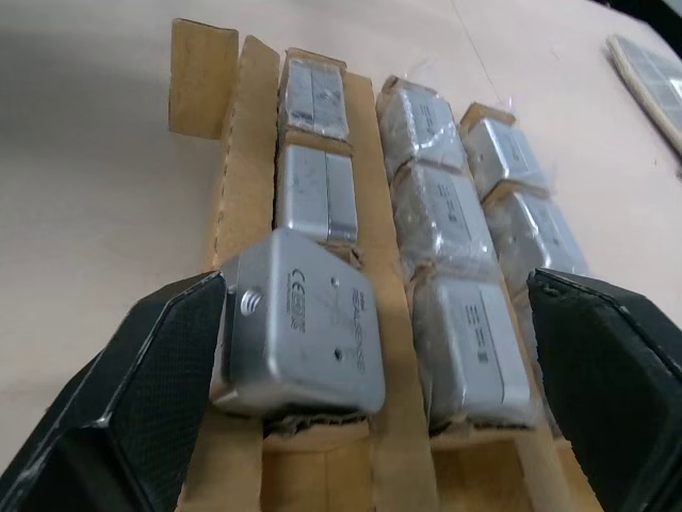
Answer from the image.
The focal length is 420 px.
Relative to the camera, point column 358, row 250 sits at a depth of 5.3 inches.
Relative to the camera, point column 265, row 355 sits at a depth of 3.4 inches.
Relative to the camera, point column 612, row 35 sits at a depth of 18.0 inches.
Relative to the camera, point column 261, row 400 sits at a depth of 3.5 inches.
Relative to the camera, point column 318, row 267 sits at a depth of 4.3 inches.
